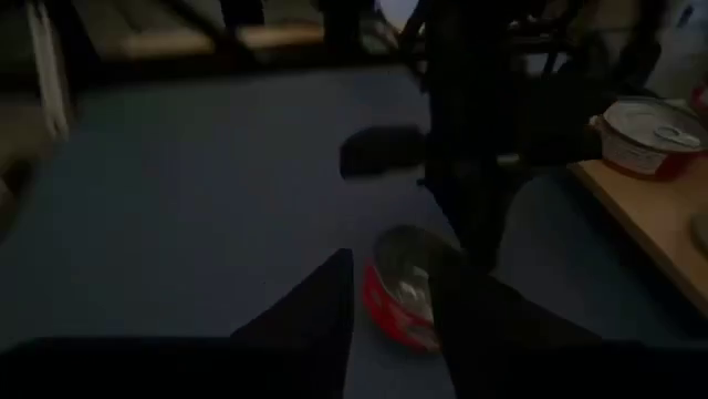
lateral correction for the tin seen at <401, 290>: 18 mm to the right
the tin seen at <401, 290> vertical displacement from end effector boresight, wrist camera: 77 mm down
